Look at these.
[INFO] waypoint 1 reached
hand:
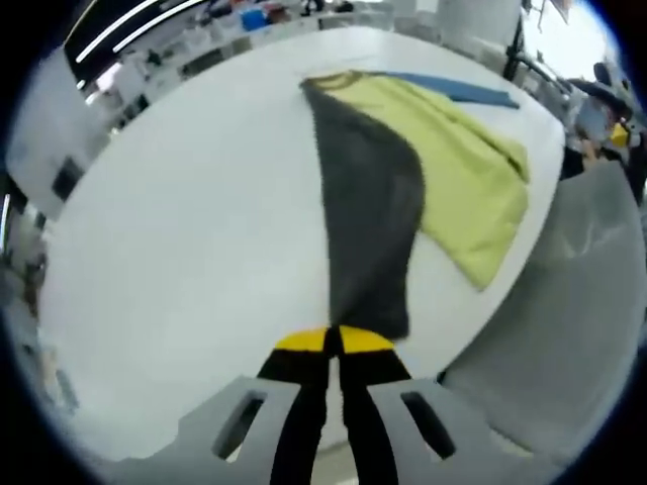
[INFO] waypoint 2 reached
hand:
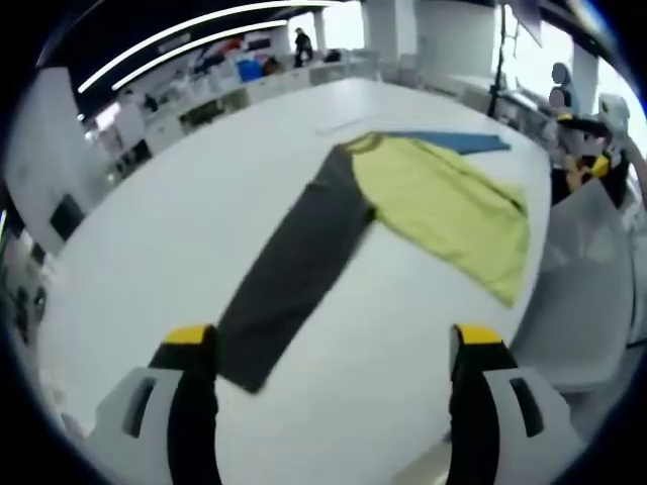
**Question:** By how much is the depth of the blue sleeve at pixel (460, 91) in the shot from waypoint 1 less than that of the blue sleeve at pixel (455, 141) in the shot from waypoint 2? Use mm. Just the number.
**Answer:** 125

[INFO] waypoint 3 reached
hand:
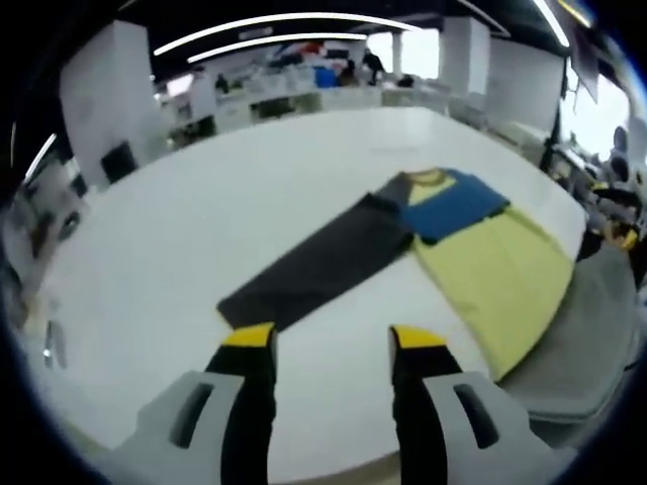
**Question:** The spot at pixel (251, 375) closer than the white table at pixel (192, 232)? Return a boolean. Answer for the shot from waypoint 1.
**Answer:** true

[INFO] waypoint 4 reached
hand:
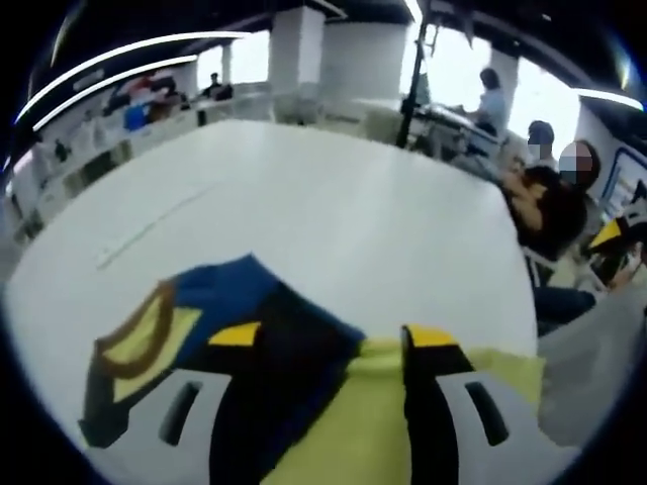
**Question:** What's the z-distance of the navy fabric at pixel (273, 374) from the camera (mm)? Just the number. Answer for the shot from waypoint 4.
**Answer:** 133

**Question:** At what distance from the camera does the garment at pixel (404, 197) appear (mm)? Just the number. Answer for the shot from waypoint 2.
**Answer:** 334

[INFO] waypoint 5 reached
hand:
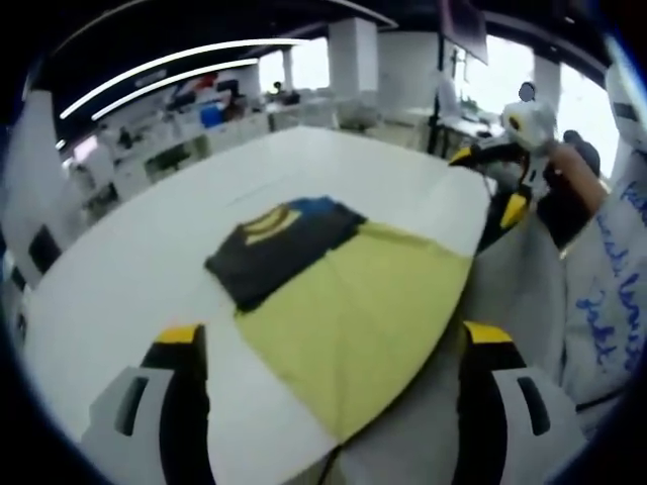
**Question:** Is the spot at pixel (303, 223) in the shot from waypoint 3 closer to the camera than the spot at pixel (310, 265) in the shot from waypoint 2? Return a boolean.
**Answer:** false

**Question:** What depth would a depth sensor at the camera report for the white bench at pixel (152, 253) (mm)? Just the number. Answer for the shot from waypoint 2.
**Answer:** 311

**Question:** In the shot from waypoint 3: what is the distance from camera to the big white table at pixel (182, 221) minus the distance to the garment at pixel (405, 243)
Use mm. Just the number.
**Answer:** 72

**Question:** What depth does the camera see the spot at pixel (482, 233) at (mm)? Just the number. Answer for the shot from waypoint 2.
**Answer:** 274

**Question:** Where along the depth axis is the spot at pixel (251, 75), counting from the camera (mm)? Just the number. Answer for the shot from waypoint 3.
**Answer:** 4462

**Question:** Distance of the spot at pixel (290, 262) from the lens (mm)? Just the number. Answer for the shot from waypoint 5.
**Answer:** 374

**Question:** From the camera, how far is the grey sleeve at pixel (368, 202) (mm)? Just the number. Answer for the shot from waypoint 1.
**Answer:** 213

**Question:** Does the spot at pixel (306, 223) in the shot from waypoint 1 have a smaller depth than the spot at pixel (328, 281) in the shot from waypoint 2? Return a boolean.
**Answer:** true

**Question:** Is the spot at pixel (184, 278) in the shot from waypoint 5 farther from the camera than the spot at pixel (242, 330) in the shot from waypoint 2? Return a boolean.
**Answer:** true

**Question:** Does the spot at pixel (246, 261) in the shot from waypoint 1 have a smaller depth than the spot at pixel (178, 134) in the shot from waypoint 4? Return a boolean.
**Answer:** true

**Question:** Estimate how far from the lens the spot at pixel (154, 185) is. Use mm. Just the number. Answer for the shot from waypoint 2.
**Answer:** 487

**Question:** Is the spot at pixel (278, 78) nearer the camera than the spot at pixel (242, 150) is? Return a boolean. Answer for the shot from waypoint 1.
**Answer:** false

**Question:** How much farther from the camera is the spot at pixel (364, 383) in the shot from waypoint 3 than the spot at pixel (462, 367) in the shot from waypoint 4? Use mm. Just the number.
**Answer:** 127

